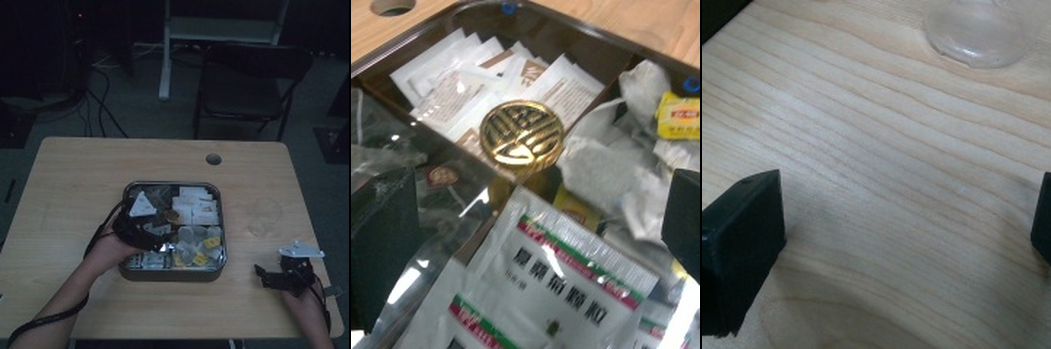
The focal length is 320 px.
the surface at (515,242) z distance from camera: 0.138 m.
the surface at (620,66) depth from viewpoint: 0.214 m.
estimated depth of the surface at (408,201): 0.090 m.
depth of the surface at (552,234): 0.136 m.
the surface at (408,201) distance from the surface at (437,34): 0.173 m.
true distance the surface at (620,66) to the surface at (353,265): 0.202 m.
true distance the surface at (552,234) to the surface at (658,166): 0.081 m.
